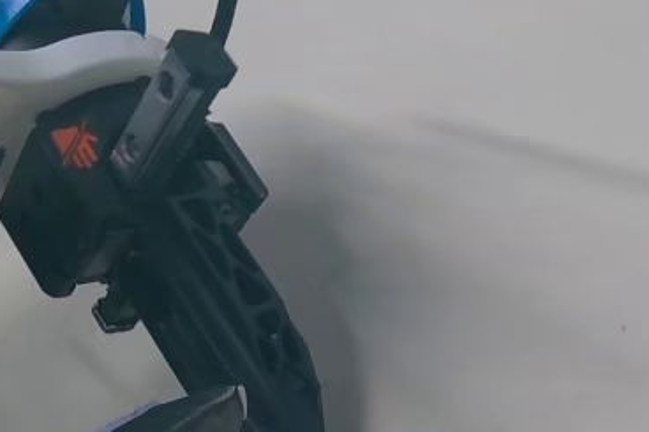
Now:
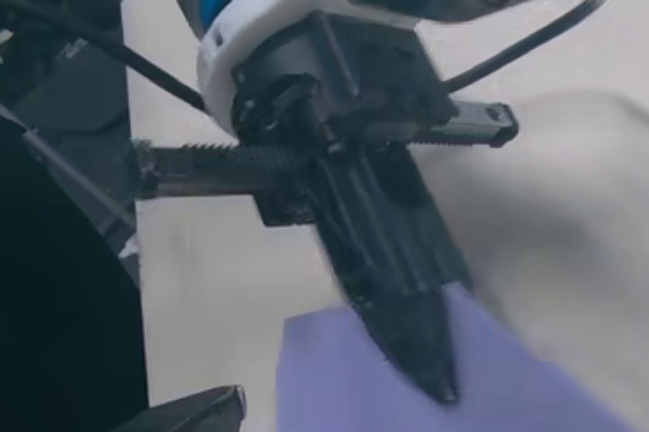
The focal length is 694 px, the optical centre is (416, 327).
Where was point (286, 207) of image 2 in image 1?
moved
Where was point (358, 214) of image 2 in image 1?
moved
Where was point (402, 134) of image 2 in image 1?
moved
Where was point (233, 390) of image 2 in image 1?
on the gripper
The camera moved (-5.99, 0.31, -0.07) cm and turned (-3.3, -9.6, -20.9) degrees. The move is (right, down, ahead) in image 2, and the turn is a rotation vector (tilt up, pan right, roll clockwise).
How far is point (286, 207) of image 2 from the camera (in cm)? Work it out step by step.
Same point in image 1: it moved, so can't triangulate
Depth by eye ≈ 20.1 cm
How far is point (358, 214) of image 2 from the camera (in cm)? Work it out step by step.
Same point in image 1: it moved, so can't triangulate
Depth by eye ≈ 18.9 cm
